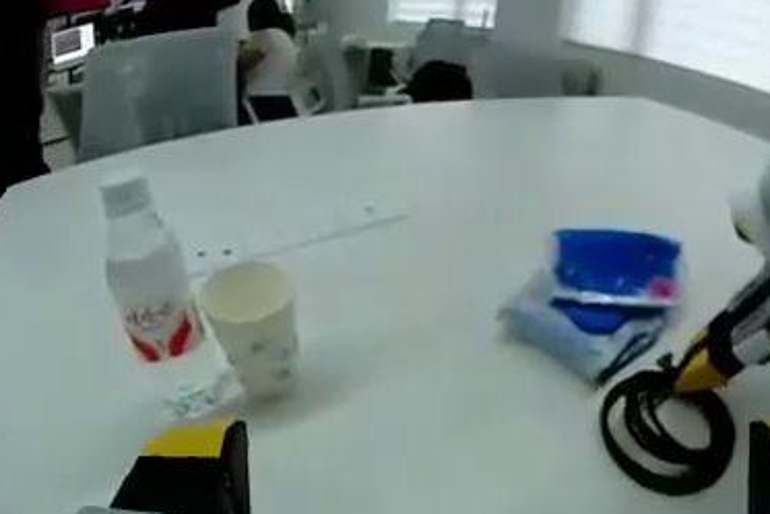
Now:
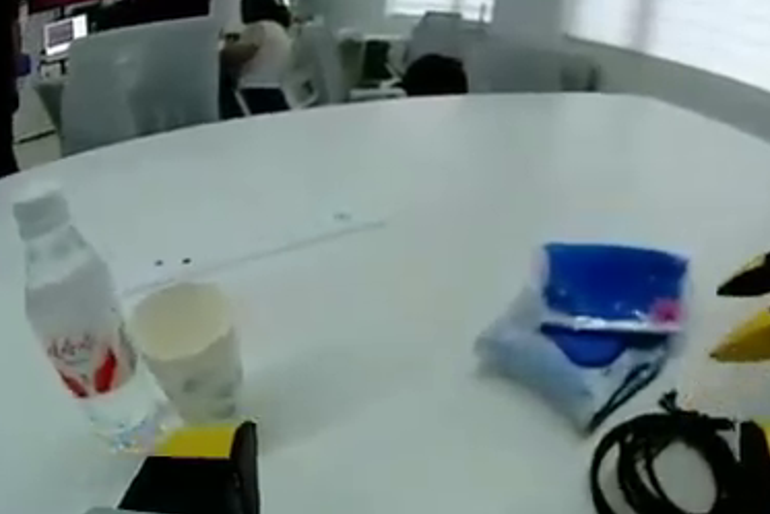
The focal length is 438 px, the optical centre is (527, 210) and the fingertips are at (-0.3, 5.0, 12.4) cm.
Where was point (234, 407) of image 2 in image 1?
[287, 371]
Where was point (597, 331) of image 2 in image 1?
[602, 304]
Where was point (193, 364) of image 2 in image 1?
[258, 329]
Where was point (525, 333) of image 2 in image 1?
[540, 306]
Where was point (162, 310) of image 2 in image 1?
[228, 284]
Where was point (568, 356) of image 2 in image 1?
[577, 325]
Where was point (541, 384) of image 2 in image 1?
[555, 348]
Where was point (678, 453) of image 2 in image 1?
[677, 403]
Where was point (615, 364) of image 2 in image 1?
[618, 332]
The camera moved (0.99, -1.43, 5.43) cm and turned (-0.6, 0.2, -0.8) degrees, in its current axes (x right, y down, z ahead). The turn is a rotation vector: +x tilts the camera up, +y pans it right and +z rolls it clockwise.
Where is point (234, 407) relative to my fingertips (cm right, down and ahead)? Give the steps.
In image 1: (287, 371)
Lens distortion: too large to triangulate
Depth: about 21.8 cm
Right of the camera: about -19.2 cm
Down from the camera: about 12.9 cm
From the fingertips = (right, down, depth) - fingertips = (-19.2, 12.9, 21.8) - (-0.3, 5.0, 12.4) = (-18.9, 7.9, 9.4) cm
Between the fingers? no
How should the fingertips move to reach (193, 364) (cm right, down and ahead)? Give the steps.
In image 1: (258, 329)
Lens distortion: too large to triangulate
Depth: about 17.9 cm
Right of the camera: about -18.6 cm
Down from the camera: about 8.5 cm
From the fingertips = (right, down, depth) - fingertips = (-18.6, 8.5, 17.9) - (-0.3, 5.0, 12.4) = (-18.3, 3.5, 5.5) cm
Between the fingers? no
